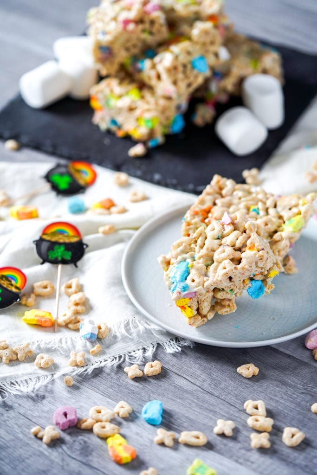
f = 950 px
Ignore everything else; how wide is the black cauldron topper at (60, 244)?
3.1 centimetres
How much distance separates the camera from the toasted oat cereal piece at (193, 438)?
46.4 centimetres
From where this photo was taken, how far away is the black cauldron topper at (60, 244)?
54.3 centimetres
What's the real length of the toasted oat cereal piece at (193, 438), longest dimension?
1.4 centimetres
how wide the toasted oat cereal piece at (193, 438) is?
0.7 centimetres
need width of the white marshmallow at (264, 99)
2.5 centimetres
